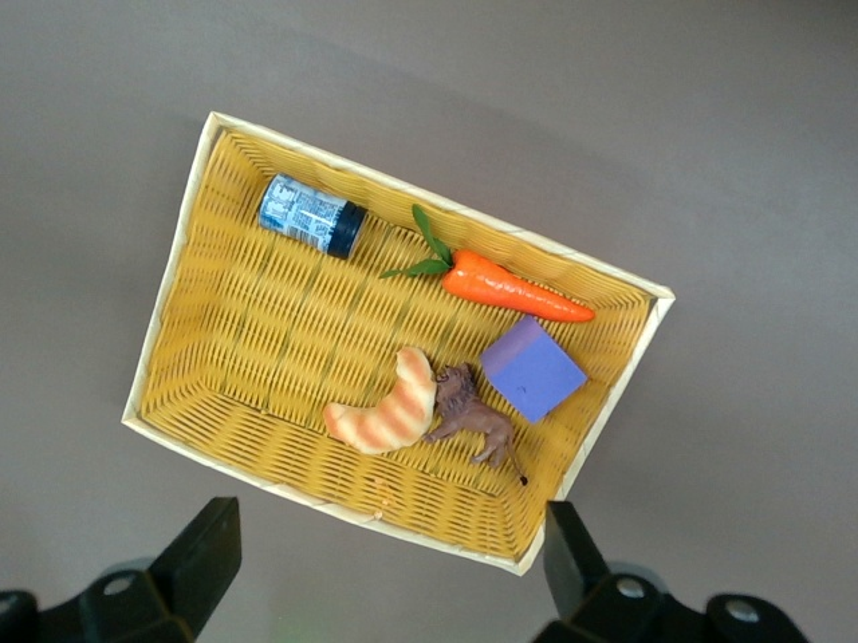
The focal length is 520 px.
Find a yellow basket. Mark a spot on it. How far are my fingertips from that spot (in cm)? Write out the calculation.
Where the fingertips would meet: at (398, 512), depth ≈ 16.4 cm
Yellow basket: at (272, 328), depth ≈ 48.5 cm
Ahead = object depth - fingertip depth = 48.5 - 16.4 = 32.1 cm
Right of the fingertips ≈ -13.9 cm
Down from the fingertips ≈ -5.5 cm
Distance = √(ahead² + right² + down²) = √(32.1² + (-13.9)² + (-5.5)²) = 35.4 cm
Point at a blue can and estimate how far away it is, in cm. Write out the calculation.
Location: (326, 221)
Edge pixels: (263, 196), (357, 235)
Apparent span = √((357 - 263)² + (235 - 196)²) = 102 px
Actual span ≈ 8.1 cm
Depth = focal length × actual span / apparent span = 520 × 8.1 / 102 = 41.3 cm
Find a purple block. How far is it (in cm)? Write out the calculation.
Location: (531, 371)
Edge pixels: (501, 337), (559, 402)
Apparent span = √((559 - 501)² + (402 - 337)²) = 87 px
Actual span ≈ 7.7 cm
Depth = focal length × actual span / apparent span = 520 × 7.7 / 87 = 46.0 cm
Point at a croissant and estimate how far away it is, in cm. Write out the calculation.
Location: (385, 427)
Edge pixels: (346, 442), (432, 377)
Apparent span = √((432 - 346)² + (442 - 377)²) = 108 px
Actual span ≈ 10.2 cm
Depth = focal length × actual span / apparent span = 520 × 10.2 / 108 = 49.1 cm
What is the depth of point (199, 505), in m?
0.536
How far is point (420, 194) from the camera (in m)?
0.386
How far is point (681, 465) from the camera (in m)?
0.519
